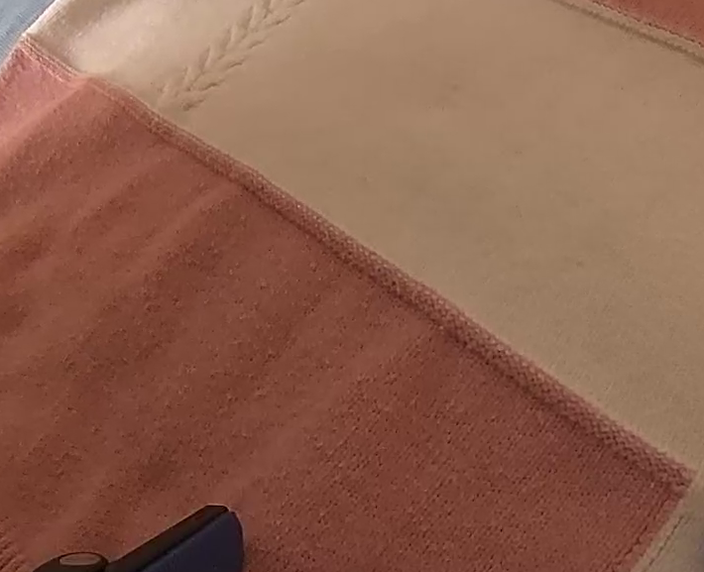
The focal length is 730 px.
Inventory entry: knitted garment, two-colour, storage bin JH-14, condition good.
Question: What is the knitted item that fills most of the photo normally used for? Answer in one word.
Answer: Wearing

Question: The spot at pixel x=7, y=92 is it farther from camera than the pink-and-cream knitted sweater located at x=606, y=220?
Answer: yes

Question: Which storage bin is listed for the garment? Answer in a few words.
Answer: Bin JH-14

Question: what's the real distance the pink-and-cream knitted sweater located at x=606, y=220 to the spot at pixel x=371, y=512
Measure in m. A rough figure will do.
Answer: 0.09m

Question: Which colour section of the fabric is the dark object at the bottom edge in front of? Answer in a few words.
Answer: The pink section

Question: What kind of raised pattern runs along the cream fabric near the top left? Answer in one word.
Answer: Braided

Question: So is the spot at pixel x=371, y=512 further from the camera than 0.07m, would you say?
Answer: yes

